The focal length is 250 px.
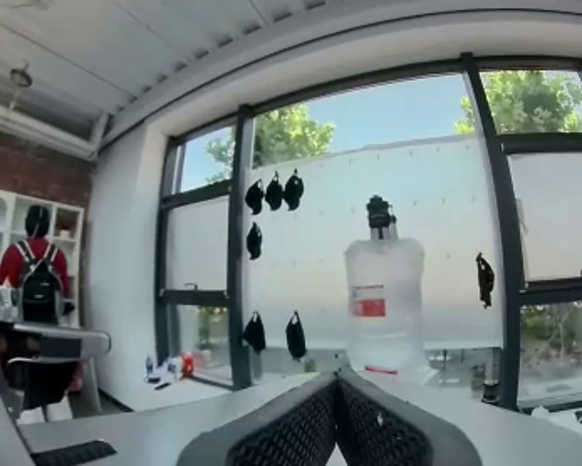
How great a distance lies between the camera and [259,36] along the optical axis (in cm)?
155.9

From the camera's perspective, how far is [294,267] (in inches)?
64.18

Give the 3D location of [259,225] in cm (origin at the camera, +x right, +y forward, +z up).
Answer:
(-22.5, 180.8, 5.4)

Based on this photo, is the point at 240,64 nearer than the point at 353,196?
No

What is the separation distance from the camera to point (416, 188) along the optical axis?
1.336 meters

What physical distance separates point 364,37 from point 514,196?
1.266 metres

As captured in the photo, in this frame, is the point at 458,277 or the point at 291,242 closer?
the point at 458,277

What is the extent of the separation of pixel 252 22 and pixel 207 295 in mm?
1978

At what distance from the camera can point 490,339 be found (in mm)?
1008

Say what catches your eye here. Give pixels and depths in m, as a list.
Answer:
- bottle [383, 300]: 0.719 m

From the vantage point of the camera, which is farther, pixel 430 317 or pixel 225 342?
pixel 225 342

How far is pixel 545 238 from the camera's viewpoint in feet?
3.004

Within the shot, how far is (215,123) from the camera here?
2198mm

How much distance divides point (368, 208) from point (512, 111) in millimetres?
1258

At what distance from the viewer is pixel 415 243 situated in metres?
0.758

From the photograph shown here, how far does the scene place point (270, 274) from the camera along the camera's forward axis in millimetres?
1706

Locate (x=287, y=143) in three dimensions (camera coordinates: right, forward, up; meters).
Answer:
(-0.035, 1.840, 0.661)

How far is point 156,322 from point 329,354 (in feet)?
5.217
